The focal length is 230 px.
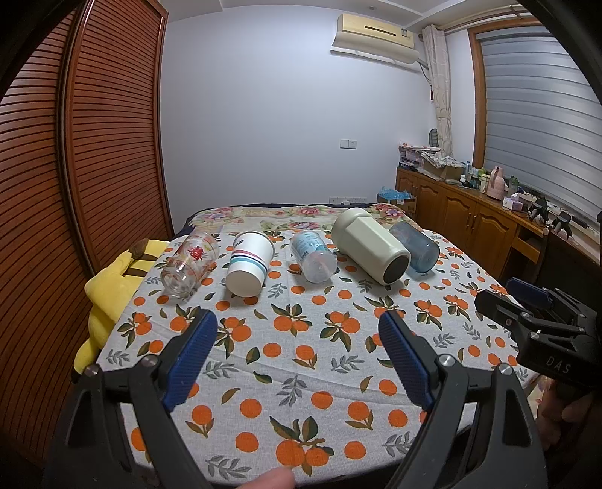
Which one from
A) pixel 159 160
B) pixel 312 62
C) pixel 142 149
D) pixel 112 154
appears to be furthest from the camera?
pixel 312 62

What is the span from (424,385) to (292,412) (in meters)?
0.16

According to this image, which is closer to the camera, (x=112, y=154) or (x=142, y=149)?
(x=112, y=154)

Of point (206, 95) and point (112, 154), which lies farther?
point (206, 95)

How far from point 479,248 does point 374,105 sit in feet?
5.54

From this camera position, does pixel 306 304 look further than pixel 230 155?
No

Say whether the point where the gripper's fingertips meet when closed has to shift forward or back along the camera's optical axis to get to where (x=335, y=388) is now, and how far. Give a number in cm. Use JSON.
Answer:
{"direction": "forward", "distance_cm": 6.7}

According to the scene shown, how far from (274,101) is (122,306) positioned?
6.829 feet

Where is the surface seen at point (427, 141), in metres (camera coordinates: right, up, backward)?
(1.492, 1.250, -2.152)

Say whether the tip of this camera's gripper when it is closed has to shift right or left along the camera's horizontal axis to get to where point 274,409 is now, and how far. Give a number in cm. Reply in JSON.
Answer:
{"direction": "left", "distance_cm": 2.2}

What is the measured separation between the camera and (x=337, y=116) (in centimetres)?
196.4

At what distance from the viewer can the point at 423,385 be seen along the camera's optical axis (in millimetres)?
62

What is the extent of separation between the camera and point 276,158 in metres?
2.10

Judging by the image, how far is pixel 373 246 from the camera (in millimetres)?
342

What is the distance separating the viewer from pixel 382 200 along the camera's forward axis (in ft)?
6.74

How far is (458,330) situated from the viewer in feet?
0.84

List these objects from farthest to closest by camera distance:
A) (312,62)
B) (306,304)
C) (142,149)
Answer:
(312,62) → (142,149) → (306,304)

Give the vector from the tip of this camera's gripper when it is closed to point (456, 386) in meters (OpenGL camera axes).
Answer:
(0.053, -0.011, 0.077)

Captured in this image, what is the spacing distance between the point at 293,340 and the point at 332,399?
0.09 meters

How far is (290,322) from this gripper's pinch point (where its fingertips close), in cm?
16.1

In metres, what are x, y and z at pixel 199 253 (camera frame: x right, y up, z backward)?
(-0.152, -0.006, -0.331)

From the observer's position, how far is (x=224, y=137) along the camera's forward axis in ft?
6.30

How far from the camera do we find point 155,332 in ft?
0.80

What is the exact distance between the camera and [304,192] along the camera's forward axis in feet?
7.55

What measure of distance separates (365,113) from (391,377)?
2.39 m

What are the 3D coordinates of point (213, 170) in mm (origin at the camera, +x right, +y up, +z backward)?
(-829, 777, -2055)

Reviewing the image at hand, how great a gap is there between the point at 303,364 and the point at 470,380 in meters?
0.19
